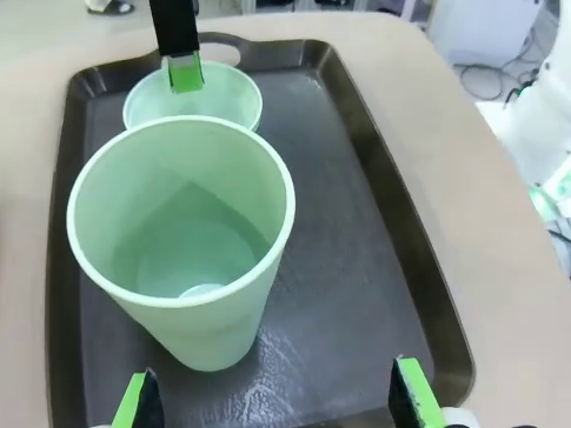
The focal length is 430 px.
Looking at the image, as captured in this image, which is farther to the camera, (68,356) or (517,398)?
(517,398)

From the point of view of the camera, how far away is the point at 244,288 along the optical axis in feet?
0.467

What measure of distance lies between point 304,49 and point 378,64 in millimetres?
96

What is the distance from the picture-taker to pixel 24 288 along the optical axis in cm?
29.4

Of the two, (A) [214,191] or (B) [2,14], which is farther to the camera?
(B) [2,14]

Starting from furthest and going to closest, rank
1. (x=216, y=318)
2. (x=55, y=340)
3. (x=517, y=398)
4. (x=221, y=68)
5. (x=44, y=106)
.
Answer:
(x=44, y=106)
(x=221, y=68)
(x=517, y=398)
(x=55, y=340)
(x=216, y=318)

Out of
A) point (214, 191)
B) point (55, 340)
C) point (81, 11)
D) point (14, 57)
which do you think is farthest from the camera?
point (81, 11)

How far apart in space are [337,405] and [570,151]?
0.496m

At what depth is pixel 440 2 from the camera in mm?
1895

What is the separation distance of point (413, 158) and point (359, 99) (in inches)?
3.05

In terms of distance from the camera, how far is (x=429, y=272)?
0.310m

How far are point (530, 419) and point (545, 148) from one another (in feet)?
1.334

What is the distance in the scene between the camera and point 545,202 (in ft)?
1.877

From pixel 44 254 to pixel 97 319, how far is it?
0.264 ft

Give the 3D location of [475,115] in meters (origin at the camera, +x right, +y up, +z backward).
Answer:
(0.220, 0.115, -0.454)

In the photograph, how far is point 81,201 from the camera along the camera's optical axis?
15.9 centimetres

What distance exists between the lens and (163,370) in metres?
0.270

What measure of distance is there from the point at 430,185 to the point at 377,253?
101 mm

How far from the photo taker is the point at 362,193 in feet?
1.210

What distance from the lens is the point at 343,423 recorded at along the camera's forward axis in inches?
10.19

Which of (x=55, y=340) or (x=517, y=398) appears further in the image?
(x=517, y=398)

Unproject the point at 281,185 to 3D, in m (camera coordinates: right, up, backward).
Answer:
(-0.001, 0.011, -0.169)

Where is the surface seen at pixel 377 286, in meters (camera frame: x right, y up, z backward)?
(0.071, -0.055, -0.321)
